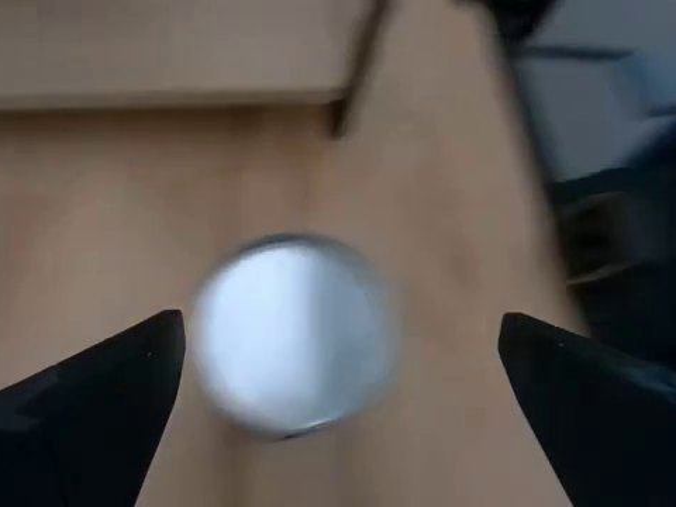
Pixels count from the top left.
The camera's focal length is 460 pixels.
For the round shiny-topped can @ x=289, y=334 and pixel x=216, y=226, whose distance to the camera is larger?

Pixel x=216, y=226

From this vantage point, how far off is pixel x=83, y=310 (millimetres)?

Roughly 226 mm

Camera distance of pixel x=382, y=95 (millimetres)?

Roughly 324 mm

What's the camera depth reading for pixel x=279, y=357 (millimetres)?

Roughly 144 mm

